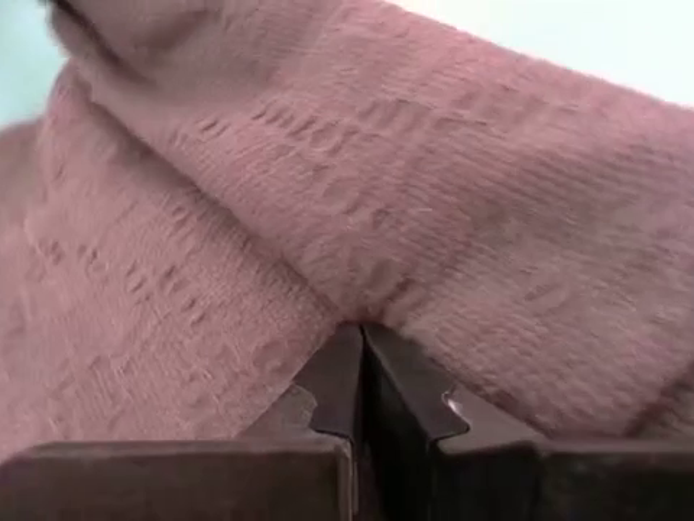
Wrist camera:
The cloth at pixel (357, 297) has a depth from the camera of 4 inches.
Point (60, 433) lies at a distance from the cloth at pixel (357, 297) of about 3 inches.
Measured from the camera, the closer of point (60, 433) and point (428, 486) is point (428, 486).
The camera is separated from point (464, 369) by 3 inches.
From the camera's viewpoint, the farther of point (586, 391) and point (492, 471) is point (586, 391).
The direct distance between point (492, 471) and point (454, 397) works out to 1 inch.
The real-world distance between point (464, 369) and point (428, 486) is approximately 1 inch.
